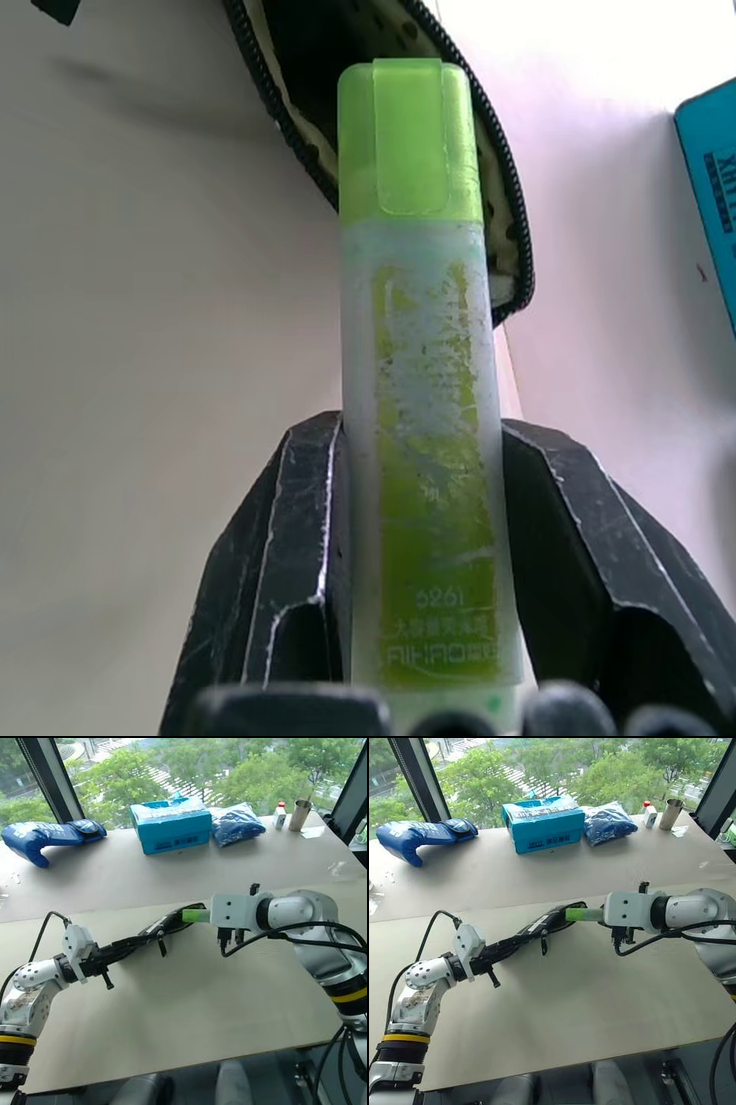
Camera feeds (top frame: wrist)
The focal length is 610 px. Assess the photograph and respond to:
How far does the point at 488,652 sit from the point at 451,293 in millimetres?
50

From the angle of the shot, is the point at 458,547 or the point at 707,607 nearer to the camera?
the point at 707,607

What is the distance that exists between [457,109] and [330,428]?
0.06 m

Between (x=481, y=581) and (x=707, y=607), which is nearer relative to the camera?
(x=707, y=607)

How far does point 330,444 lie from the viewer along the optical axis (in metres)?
0.08

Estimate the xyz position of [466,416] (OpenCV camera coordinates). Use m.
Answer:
(0.014, 0.007, 0.086)

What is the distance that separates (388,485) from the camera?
0.08m

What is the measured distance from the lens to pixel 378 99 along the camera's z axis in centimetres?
9.8

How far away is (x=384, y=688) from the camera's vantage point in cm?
7.9

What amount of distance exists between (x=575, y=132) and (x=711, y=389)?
179 mm

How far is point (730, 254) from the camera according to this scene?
1.193ft

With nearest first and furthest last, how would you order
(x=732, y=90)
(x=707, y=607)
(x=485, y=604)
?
(x=707, y=607), (x=485, y=604), (x=732, y=90)

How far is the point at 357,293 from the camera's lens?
3.63 inches

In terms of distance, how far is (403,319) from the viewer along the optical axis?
0.292ft

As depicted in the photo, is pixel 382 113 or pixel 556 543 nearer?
pixel 556 543

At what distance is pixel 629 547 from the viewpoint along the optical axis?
6.2 centimetres

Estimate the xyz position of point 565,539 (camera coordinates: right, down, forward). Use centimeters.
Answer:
(2.1, 1.8, 6.5)

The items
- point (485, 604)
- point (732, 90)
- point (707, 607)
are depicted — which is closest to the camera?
point (707, 607)

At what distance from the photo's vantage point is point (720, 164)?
0.35 m

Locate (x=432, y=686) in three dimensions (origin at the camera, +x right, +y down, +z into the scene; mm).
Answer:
(8, 41, 78)

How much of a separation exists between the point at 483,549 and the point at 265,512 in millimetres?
31
